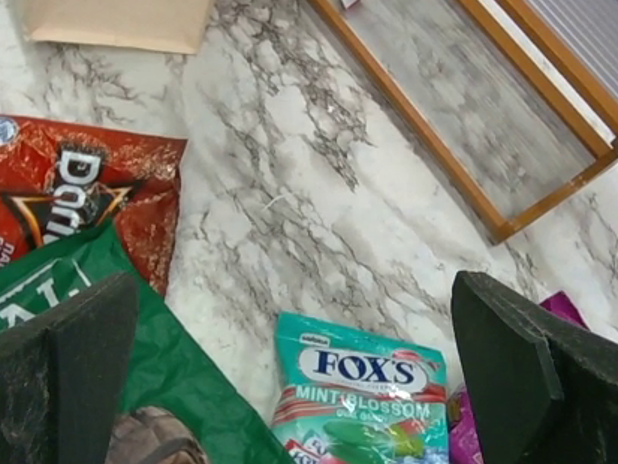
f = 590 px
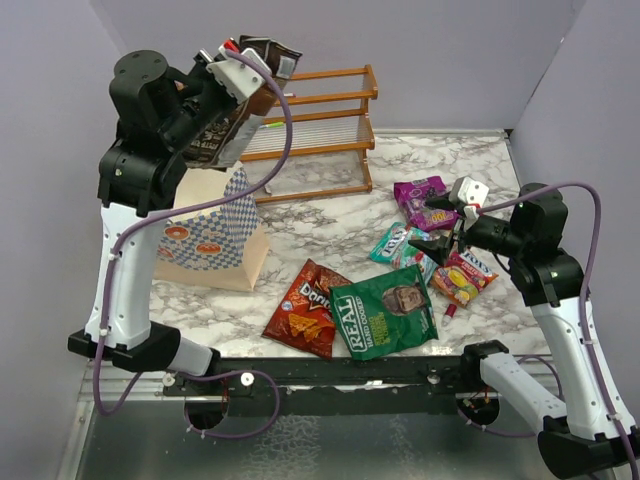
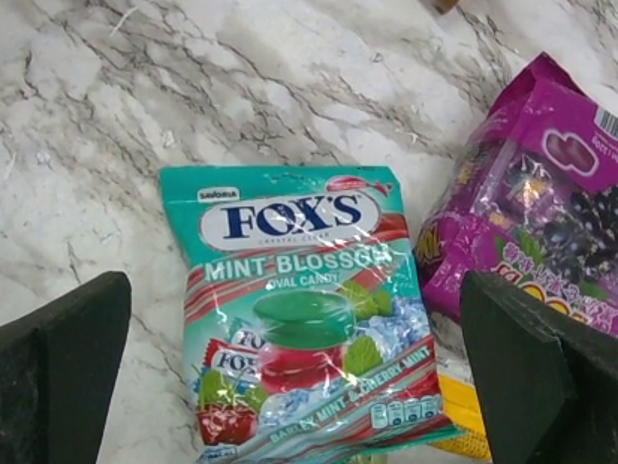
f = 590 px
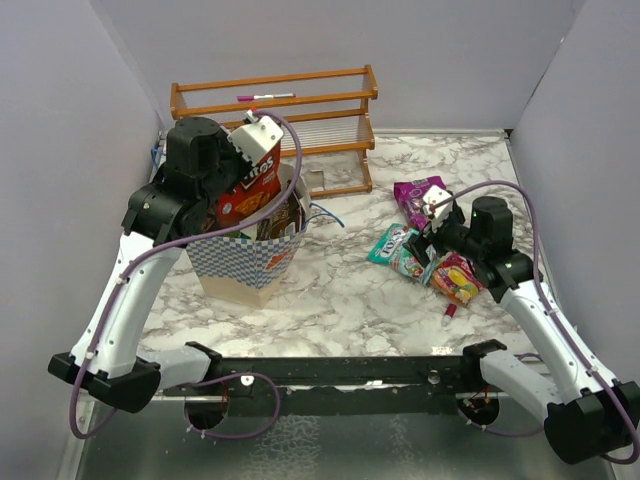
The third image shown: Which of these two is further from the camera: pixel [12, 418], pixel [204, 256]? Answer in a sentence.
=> Between pixel [204, 256] and pixel [12, 418], the one that lies farther from the camera is pixel [204, 256].
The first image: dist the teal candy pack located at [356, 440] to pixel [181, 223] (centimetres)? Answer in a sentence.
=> The Euclidean distance from the teal candy pack located at [356, 440] to pixel [181, 223] measures 21.9 cm.
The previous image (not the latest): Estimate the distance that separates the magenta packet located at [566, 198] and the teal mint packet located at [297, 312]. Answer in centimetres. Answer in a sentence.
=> The distance from the magenta packet located at [566, 198] to the teal mint packet located at [297, 312] is 16.0 cm.
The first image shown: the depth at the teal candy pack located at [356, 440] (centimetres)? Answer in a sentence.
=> The teal candy pack located at [356, 440] has a depth from the camera of 40.9 cm.
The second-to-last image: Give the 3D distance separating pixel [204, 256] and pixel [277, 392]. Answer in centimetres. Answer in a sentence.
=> Pixel [204, 256] and pixel [277, 392] are 7.8 cm apart.
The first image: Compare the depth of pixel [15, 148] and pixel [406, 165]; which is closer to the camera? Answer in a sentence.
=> For pixel [15, 148] versus pixel [406, 165], closer to the camera is pixel [15, 148].
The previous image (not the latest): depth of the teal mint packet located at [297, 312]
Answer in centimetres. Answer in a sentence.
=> The estimated depth of the teal mint packet located at [297, 312] from the camera is 29.8 cm.
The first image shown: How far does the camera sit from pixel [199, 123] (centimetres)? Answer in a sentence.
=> Seen from the camera, pixel [199, 123] lies at a depth of 53.3 cm.
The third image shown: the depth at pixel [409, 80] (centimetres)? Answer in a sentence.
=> The picture puts pixel [409, 80] at a depth of 38.2 cm.
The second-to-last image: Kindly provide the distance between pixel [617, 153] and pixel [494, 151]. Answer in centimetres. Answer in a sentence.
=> The segment joining pixel [617, 153] and pixel [494, 151] has a length of 8.0 cm.
